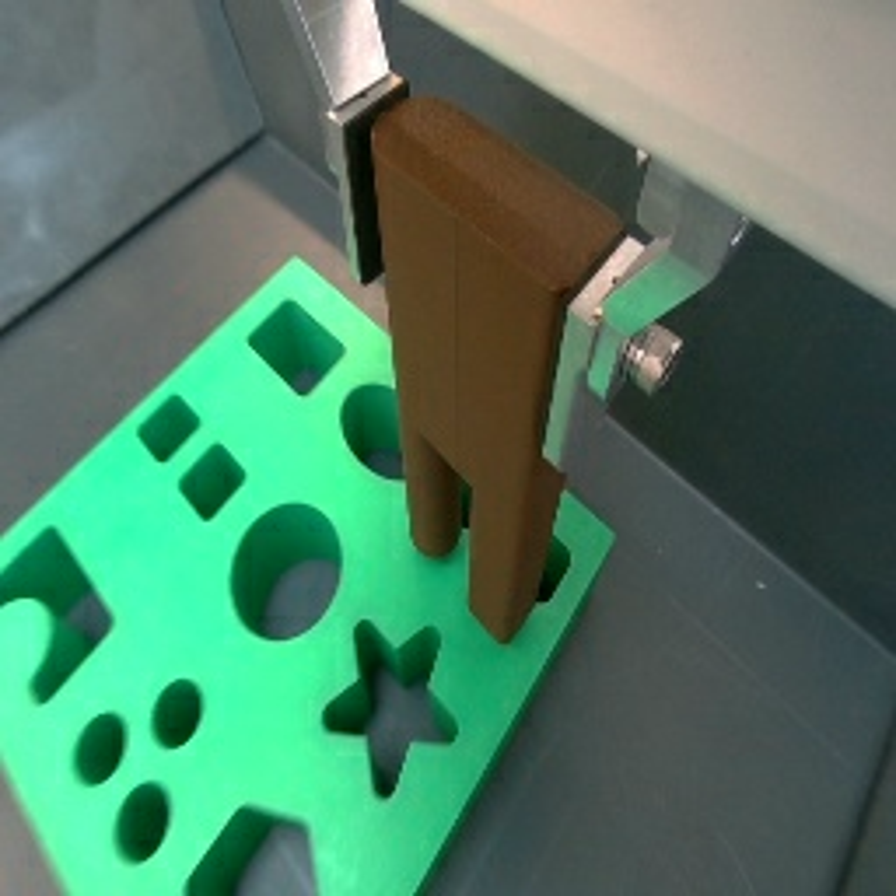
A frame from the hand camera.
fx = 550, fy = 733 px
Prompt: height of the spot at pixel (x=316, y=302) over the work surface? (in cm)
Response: 4.7cm.

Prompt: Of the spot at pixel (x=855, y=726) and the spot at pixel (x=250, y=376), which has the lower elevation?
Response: The spot at pixel (x=855, y=726).

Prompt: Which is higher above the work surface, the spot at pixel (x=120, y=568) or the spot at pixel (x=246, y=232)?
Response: The spot at pixel (x=120, y=568).

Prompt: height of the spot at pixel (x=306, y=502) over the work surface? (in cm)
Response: 4.9cm.

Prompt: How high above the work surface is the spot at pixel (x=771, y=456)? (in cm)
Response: 4.1cm.

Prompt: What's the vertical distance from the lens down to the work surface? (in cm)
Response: 28.6cm.

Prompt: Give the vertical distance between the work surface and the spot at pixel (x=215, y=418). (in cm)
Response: 4.9cm.

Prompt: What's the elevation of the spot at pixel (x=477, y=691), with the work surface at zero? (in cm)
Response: 4.9cm.

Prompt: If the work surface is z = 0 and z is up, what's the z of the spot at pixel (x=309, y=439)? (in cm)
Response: 4.9cm.

